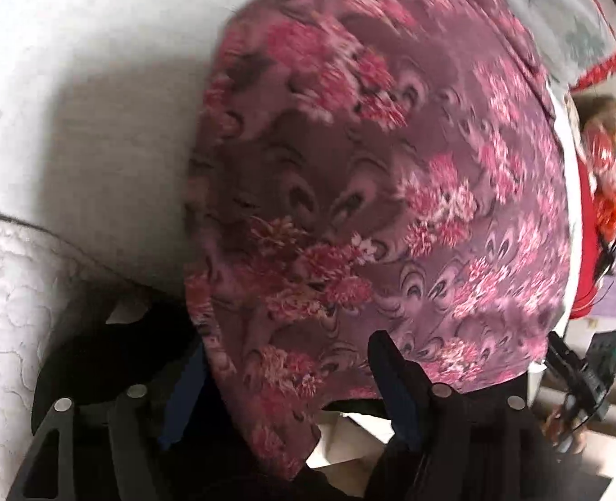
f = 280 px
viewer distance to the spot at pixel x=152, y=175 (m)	0.088
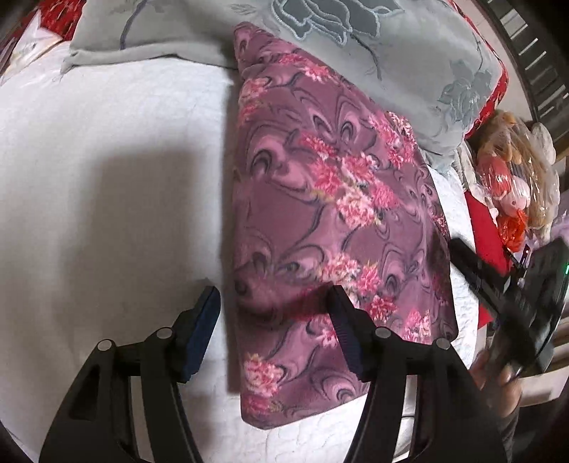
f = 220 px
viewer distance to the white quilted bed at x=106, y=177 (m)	0.108
